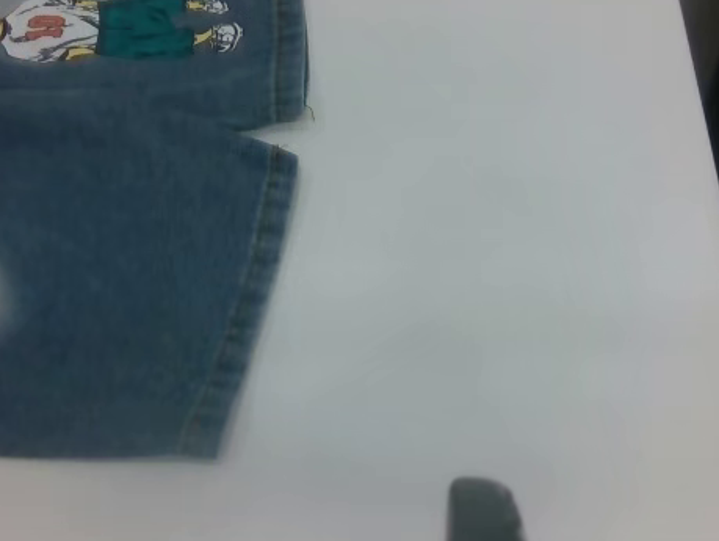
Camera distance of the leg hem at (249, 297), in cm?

Roughly 48.2 cm.

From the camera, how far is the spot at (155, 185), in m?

The camera is 0.518 m from the spot at (155, 185).

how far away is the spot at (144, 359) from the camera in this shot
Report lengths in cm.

It's roughly 46.0 cm from the lens.

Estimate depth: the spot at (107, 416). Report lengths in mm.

About 443 mm.

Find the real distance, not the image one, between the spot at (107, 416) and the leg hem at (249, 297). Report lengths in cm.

Around 9.1 cm, point to point.

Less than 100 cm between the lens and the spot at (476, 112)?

yep

